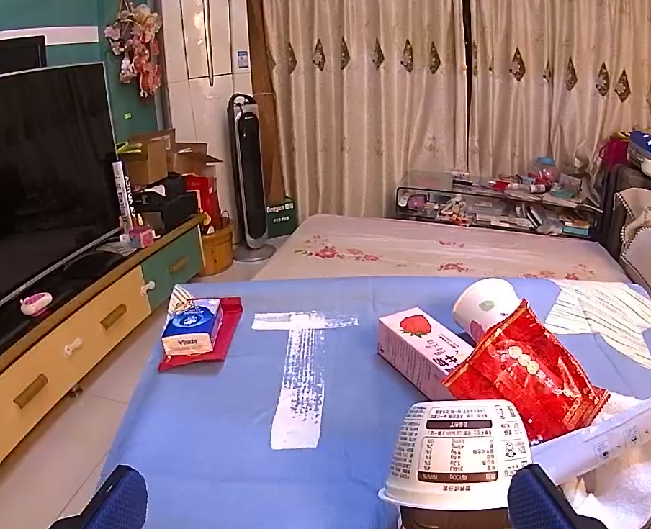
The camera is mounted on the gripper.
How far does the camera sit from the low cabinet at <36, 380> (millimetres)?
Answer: That's 1164 mm.
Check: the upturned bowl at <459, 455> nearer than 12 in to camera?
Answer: Yep.
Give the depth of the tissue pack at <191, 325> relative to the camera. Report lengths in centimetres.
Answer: I'd say 42.5 cm.
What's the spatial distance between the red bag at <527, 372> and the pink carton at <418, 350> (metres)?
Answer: Somewhere around 0.103 m.
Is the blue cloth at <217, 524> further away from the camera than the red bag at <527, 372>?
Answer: Nope.
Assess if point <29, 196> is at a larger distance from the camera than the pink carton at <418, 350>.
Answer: Yep.
